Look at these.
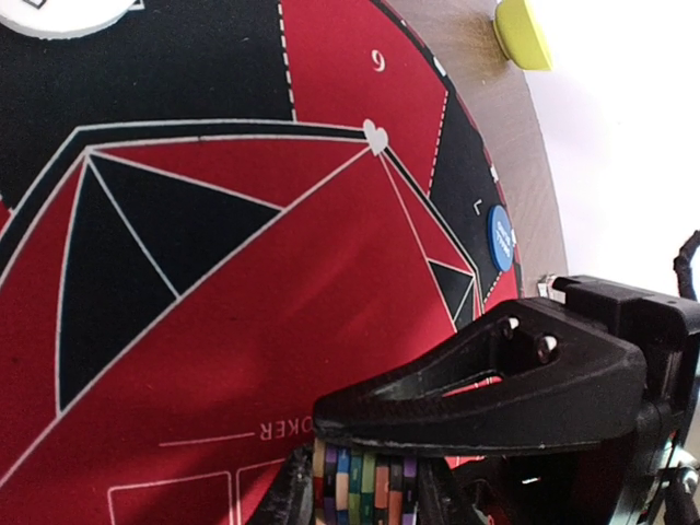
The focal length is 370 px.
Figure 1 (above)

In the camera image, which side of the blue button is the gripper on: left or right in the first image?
left
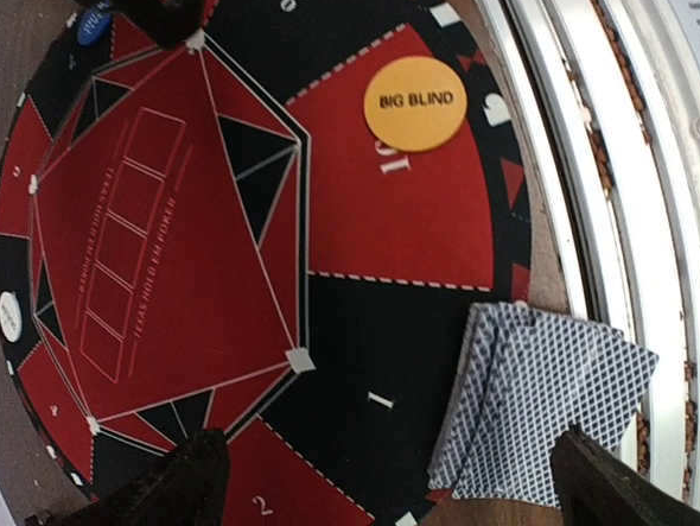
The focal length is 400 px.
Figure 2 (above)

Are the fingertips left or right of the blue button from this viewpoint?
right
